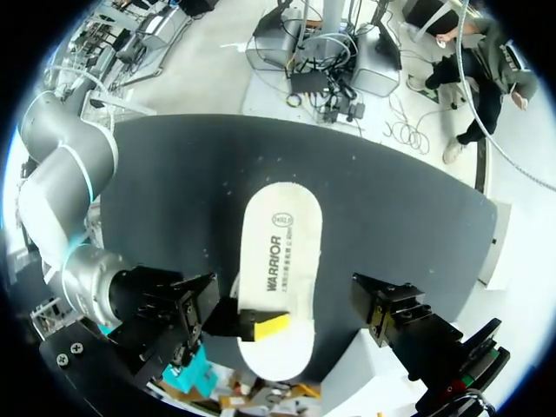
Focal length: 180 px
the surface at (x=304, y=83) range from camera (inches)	31.9
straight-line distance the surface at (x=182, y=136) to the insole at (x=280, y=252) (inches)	12.2
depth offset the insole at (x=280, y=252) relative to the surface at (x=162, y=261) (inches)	-8.2
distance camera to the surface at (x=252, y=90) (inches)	34.5
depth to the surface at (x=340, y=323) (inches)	13.2
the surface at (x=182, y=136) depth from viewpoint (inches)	12.0
